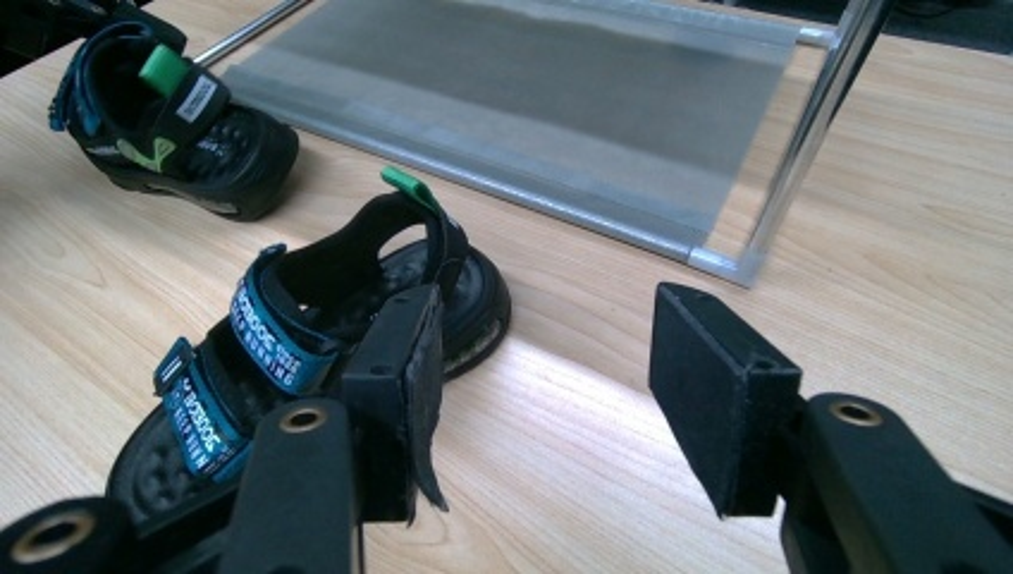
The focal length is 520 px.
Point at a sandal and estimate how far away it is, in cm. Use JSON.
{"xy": [268, 359], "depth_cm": 17.9}
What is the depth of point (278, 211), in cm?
34.1
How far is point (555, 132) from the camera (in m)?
0.37
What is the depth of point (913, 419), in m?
0.23
